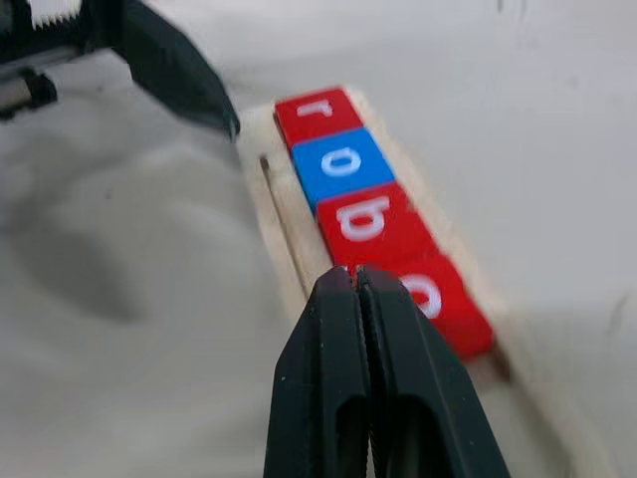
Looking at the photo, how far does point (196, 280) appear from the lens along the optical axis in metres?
0.130

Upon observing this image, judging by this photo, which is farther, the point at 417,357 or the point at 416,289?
the point at 416,289

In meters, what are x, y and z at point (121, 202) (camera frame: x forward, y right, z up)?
(0.155, -0.076, 0.014)

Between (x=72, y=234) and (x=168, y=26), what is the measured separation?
0.273 feet

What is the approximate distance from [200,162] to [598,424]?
0.156 meters

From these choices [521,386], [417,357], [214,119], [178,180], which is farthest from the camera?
[178,180]

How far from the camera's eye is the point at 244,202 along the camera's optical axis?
0.149 m

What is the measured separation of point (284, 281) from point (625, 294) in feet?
0.327

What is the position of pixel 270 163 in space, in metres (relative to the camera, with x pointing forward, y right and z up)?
(0.156, -0.017, 0.030)

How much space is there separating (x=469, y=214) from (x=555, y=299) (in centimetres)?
3.8

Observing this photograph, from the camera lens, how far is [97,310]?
0.127 metres

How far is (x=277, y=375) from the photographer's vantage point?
0.066 metres

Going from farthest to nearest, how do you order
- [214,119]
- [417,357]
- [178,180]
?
[178,180] > [214,119] > [417,357]

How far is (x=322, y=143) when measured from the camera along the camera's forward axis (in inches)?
5.99

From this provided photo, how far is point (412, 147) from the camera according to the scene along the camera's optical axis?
15.6 centimetres

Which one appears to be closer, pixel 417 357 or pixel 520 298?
pixel 417 357

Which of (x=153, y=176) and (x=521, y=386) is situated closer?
(x=521, y=386)

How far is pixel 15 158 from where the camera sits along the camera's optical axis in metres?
0.176

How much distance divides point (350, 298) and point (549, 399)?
61 millimetres

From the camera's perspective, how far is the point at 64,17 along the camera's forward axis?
13.0cm

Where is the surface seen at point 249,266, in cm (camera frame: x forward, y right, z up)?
(13.2, -2.2, -0.9)

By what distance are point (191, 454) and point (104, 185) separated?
11.4 centimetres

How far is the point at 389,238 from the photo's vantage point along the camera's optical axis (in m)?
0.122
